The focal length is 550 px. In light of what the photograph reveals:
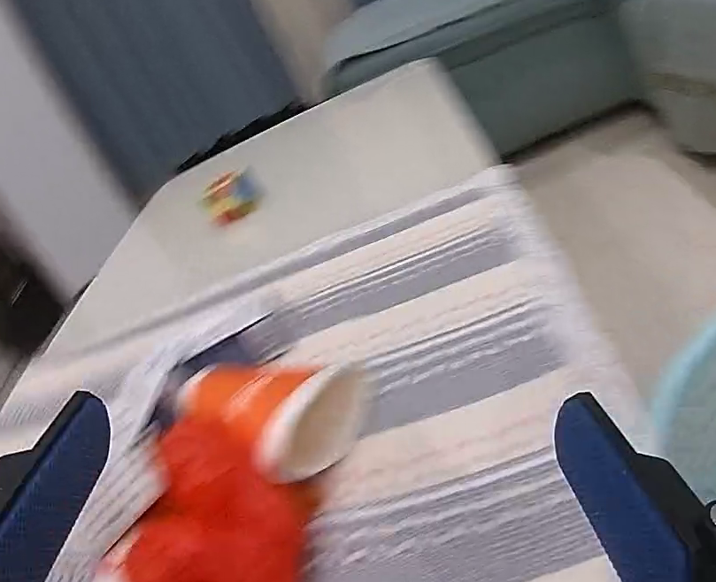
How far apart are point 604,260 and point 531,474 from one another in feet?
2.570

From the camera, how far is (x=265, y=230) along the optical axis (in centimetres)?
70.0

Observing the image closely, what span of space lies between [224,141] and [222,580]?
7.738 ft

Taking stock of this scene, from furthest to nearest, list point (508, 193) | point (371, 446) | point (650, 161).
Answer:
point (650, 161)
point (508, 193)
point (371, 446)

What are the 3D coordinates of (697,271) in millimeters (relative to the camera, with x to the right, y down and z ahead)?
(578, -22, 796)

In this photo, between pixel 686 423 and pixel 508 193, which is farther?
pixel 508 193

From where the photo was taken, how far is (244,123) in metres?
2.333

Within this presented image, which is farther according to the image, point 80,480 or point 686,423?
point 686,423

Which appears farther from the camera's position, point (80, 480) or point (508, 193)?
point (508, 193)

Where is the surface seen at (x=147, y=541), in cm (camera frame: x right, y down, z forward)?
(-10.6, 13.0, 24.3)

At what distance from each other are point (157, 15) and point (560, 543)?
2423 millimetres

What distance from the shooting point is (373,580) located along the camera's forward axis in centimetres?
25.2

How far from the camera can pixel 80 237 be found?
206.7cm

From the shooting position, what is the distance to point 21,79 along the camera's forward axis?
5.829 feet

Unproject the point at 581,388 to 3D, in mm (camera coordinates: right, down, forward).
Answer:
(126, 56, 286)

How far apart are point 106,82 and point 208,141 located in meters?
0.565

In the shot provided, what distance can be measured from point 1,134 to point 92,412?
88.73 inches

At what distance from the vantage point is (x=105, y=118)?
2252 mm

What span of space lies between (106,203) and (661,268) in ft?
6.751

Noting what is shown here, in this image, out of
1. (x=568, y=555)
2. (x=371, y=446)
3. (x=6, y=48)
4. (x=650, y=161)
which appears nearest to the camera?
(x=568, y=555)

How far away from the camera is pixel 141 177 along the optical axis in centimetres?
243.3

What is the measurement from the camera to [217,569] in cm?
23.6

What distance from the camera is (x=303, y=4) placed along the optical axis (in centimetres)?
205.2
